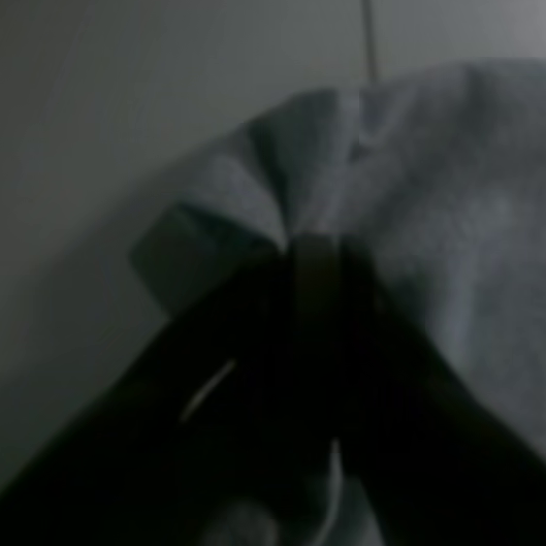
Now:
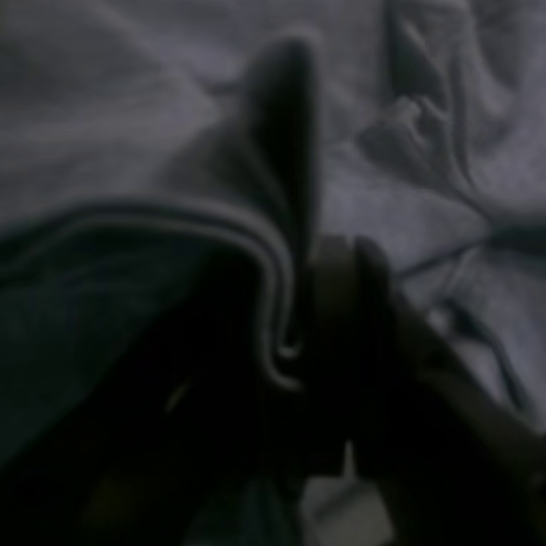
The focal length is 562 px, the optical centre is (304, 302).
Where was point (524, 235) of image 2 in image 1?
out of view
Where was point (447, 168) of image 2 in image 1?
out of view
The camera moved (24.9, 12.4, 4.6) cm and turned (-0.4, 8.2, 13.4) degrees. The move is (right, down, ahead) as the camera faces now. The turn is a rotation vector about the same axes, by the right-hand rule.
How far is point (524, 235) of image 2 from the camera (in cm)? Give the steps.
Same point in image 1: out of view, so can't triangulate
Estimated depth: about 23.8 cm
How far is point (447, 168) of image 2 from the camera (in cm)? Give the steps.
Same point in image 1: out of view, so can't triangulate
Estimated depth: about 21.6 cm
